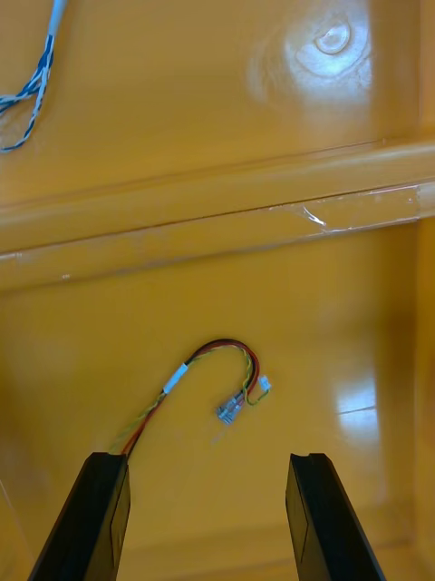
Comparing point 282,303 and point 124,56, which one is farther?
point 282,303

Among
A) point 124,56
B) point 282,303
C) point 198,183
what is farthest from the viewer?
point 282,303

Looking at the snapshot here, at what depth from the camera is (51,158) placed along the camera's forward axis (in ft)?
0.635

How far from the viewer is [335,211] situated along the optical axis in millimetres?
145

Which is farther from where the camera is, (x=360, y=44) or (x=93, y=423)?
(x=93, y=423)

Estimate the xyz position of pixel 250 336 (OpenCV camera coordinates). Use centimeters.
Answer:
(2.6, 2.9, 22.9)

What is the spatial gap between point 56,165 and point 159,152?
5.7 cm

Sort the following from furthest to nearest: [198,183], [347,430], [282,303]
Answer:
[347,430]
[282,303]
[198,183]

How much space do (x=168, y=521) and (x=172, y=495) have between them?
2.5 cm

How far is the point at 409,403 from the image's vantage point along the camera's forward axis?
0.251 meters

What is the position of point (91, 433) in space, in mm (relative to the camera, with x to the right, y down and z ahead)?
(-81, 98, 244)

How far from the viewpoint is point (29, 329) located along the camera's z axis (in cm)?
22.1

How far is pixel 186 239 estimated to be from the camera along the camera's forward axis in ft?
0.476

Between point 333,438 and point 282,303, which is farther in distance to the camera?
point 333,438

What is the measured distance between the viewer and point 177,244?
14.6cm

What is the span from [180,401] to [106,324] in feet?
0.236

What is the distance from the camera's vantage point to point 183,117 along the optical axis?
19.1 centimetres

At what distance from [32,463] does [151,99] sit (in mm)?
248

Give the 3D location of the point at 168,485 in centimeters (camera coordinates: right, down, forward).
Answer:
(-3.0, 14.2, 25.9)

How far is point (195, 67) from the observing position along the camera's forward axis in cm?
18.5

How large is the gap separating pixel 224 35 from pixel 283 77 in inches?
1.45

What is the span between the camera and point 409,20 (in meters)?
0.184

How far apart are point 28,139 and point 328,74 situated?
165mm
